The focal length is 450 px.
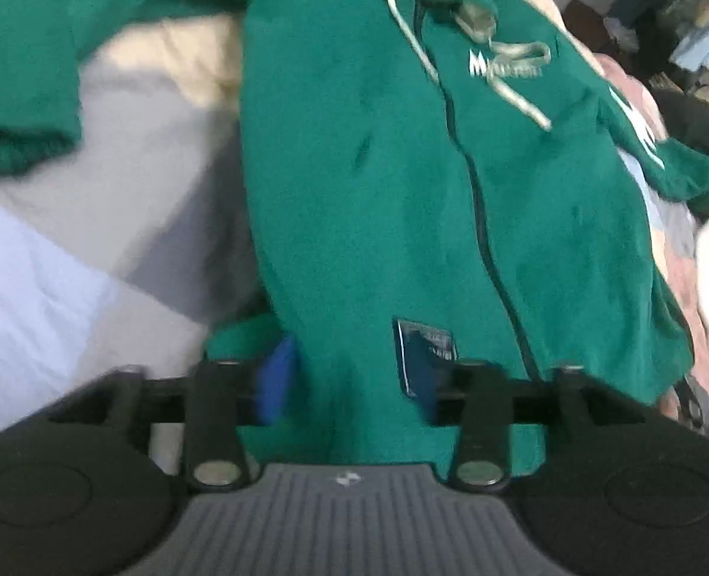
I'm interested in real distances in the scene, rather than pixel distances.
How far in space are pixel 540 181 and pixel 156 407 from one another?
0.43 metres

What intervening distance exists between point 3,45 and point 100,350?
0.22 meters

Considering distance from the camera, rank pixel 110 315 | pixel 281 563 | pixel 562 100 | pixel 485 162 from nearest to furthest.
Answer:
pixel 281 563 → pixel 110 315 → pixel 485 162 → pixel 562 100

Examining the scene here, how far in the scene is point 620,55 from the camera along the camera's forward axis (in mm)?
1756

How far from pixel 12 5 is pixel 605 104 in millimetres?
718

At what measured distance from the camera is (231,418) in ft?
0.26

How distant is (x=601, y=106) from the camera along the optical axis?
539mm

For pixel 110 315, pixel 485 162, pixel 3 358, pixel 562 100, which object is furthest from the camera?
pixel 562 100

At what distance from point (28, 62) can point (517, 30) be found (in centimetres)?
64.3

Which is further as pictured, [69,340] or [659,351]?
[659,351]

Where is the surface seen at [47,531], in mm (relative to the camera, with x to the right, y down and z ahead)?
(-41, 34, 42)

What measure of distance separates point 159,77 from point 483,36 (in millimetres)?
463

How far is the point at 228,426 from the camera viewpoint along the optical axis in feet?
0.25

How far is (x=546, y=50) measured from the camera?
0.56 metres

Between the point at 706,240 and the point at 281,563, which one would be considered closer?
the point at 281,563

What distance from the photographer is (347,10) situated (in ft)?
1.24

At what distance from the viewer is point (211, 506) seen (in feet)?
0.18

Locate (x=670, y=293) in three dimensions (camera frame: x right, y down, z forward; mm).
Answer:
(370, 17, 426)

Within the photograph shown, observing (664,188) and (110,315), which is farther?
(664,188)

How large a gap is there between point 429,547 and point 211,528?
2.8 cm

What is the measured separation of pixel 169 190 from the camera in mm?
265

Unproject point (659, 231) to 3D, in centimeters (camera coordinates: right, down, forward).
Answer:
(44.4, -6.9, 53.2)

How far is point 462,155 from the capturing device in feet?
1.30
